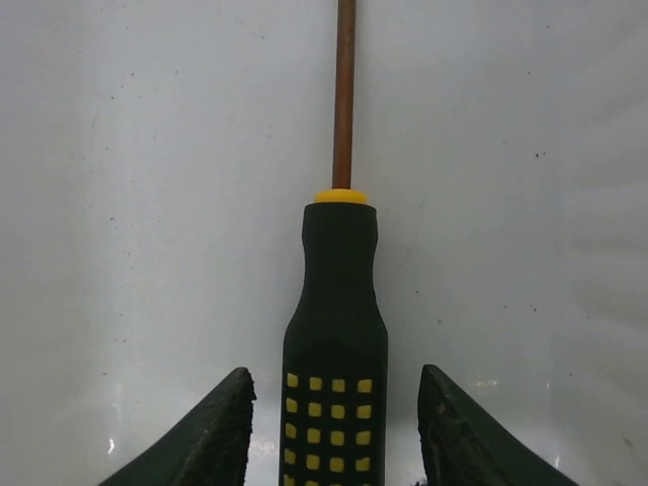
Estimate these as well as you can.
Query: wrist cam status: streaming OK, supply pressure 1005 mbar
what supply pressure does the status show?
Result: The status shows a supply pressure of 1005 mbar.
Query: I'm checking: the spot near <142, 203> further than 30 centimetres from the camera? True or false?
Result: False
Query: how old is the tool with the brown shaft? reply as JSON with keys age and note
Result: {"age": null, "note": "can't tell the age from a photo"}
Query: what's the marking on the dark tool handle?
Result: It has a grid of small yellow squares.
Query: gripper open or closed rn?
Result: Open
